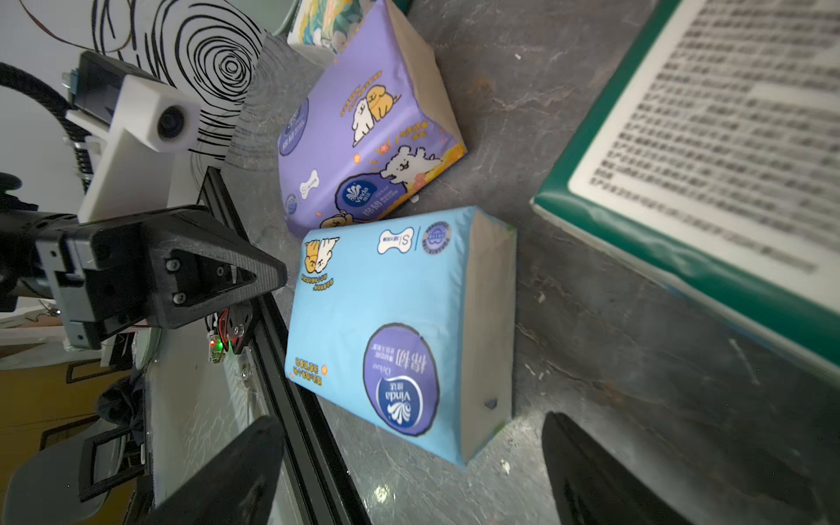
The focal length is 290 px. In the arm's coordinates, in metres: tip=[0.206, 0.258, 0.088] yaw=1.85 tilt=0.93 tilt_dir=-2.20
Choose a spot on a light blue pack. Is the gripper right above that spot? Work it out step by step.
Light blue pack: pixel (400, 327)
Going straight down, the gripper lands at: (454, 413)
Error right in the image ≈ -0.024 m
Error up in the image ≈ 0.031 m
Image right, in the arm's axes = (cos(yaw), sin(yaw)) = (cos(1.85), sin(1.85)) = (-0.276, 0.961)
Image up, in the arm's axes = (-sin(yaw), cos(yaw)) = (-0.961, -0.276)
Move = error right × image right + error up × image up = -0.024 × (-0.276, 0.961) + 0.031 × (-0.961, -0.276) = (-0.023, -0.032) m
Goal = tip + move = (0.206, 0.258) + (-0.023, -0.032) = (0.183, 0.226) m
Distance to move = √((-0.023)² + (-0.032)²) = 0.039 m
Lined up (within 0.02 m)? 0.039 ≥ 0.02, so no
